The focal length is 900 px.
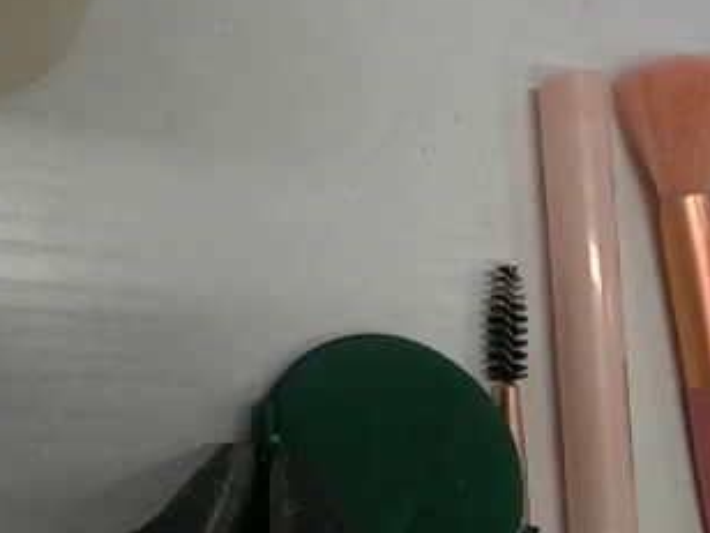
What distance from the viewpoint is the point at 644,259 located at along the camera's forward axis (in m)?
0.190

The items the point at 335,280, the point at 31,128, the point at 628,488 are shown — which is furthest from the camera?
the point at 628,488

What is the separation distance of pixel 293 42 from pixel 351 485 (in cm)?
7.6

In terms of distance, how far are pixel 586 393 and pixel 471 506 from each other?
0.133ft

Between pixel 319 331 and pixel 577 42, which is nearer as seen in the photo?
pixel 319 331

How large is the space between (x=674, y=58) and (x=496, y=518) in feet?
0.331

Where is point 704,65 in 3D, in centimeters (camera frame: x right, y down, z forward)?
(6.9, -3.9, 18.9)

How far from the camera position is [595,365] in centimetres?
17.9

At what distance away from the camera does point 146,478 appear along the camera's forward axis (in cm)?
13.8

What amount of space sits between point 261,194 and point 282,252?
1.0 cm

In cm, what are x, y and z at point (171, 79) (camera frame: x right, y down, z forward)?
(-3.0, -3.0, 14.8)

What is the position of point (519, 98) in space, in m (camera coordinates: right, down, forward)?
(0.031, -0.032, 0.179)

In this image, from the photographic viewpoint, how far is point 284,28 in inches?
6.23

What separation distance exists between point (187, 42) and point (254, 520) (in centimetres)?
7.7

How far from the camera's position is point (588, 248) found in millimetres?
182

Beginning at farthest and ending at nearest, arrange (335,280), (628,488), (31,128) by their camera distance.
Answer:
(628,488) → (335,280) → (31,128)

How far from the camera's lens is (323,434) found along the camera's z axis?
0.145 meters

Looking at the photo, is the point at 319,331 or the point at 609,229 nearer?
the point at 319,331

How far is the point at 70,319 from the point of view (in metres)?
0.136

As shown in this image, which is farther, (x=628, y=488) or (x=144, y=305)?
(x=628, y=488)

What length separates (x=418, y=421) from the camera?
151 millimetres

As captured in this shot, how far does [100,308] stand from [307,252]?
1.45 inches

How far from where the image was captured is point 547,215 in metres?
0.179
